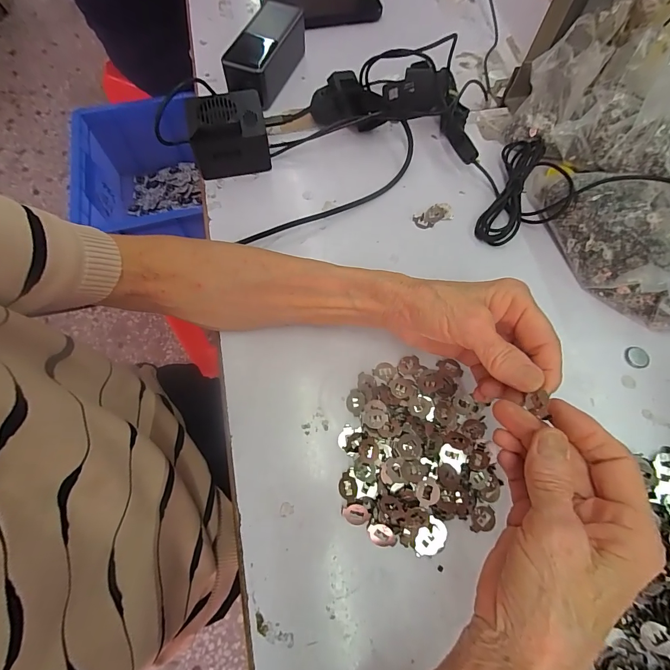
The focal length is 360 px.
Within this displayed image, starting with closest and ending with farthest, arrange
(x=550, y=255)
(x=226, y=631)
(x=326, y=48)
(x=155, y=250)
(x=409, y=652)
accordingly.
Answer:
(x=409, y=652) < (x=155, y=250) < (x=550, y=255) < (x=326, y=48) < (x=226, y=631)

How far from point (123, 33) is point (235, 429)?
0.959 m

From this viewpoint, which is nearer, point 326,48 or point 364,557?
point 364,557

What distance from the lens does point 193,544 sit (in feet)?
1.154

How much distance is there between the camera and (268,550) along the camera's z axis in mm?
253

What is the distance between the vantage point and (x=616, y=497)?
18.4 centimetres

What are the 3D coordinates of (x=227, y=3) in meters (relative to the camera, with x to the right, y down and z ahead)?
(-0.161, -0.494, 0.541)

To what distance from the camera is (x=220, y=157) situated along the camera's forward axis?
36.9 cm

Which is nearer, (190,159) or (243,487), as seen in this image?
(243,487)

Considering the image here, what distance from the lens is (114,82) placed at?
38.62 inches

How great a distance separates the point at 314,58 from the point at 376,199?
0.271 m

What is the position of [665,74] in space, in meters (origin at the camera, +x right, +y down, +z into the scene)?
(0.307, -0.241, 0.346)

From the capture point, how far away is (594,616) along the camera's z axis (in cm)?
15.5

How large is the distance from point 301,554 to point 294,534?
1.3 centimetres

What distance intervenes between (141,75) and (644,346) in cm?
111.9

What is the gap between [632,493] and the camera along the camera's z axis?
181 millimetres

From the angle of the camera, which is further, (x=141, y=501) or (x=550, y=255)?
(x=550, y=255)

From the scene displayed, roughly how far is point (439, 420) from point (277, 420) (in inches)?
5.04

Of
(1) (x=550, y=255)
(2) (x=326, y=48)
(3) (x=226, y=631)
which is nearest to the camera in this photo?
(1) (x=550, y=255)

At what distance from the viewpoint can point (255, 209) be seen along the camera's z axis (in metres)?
0.382

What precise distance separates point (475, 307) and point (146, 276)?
240mm

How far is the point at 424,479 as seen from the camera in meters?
0.257

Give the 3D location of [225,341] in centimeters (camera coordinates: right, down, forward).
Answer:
(-9.6, 0.6, 31.3)
